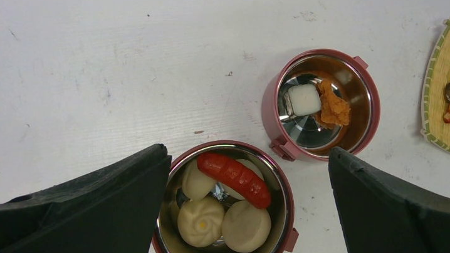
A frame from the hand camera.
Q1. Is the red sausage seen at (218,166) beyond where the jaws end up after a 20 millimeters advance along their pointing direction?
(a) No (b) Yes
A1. b

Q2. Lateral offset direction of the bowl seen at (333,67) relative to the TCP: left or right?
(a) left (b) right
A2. b

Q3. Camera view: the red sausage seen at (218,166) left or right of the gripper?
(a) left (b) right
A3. a

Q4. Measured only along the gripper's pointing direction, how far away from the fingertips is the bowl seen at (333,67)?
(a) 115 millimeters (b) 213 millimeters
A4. b

